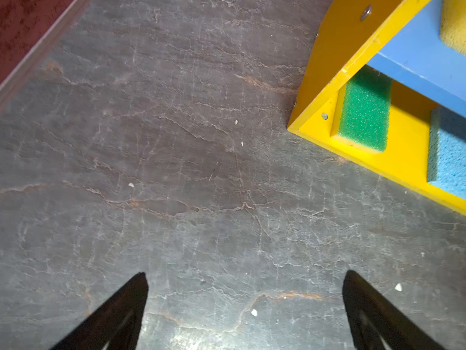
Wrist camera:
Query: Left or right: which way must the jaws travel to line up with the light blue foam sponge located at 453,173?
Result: Pretty sure it's right.
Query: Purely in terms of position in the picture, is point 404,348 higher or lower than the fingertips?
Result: In the picture, point 404,348 appears lower than the fingertips.
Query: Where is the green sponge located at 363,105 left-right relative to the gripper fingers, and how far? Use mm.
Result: From here, 160 millimetres right.
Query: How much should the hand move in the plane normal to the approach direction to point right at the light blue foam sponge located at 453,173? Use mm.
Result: Move 296 millimetres right and 51 millimetres down.
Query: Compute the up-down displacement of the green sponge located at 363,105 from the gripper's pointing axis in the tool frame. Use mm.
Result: Approximately 32 millimetres up.
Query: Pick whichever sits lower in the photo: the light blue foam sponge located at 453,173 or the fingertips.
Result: In the photo, the fingertips appear lower than the light blue foam sponge located at 453,173.
